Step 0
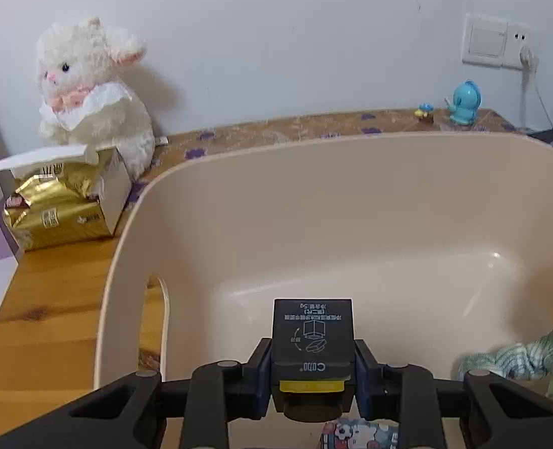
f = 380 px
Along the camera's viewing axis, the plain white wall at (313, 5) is 18.7 in out.
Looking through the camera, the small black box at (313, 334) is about 5.3 in away.
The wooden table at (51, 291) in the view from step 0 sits 12.8 in from the camera.
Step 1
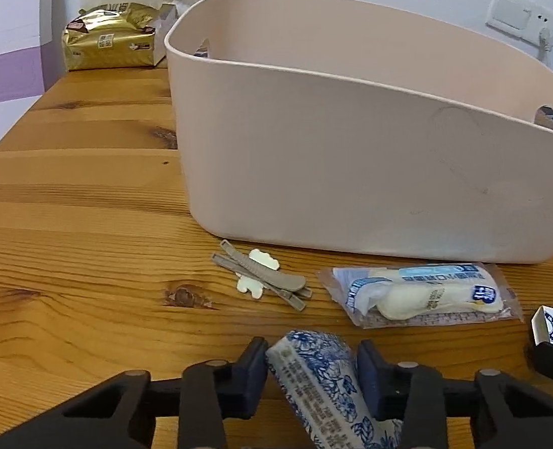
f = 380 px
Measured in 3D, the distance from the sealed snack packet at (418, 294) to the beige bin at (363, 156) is 3.2 in.
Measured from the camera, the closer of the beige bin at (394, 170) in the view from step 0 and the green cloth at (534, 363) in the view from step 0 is the green cloth.
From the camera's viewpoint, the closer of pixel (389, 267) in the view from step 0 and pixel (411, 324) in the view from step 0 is pixel (411, 324) in the view from step 0.
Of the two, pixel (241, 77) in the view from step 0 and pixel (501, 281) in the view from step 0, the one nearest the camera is pixel (501, 281) in the view from step 0.
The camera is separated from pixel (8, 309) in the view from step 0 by 12.3 in.
